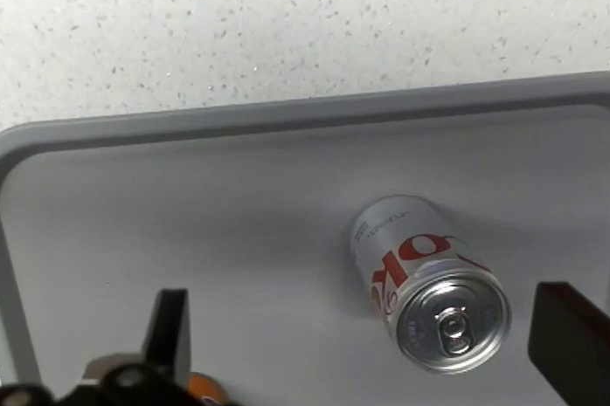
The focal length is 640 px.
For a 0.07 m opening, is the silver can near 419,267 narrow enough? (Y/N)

Y

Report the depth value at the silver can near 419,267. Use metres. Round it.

Its depth is about 0.30 m.

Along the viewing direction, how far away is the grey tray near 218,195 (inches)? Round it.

15 in or so.

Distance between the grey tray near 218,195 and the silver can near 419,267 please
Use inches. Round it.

It's about 5 in.

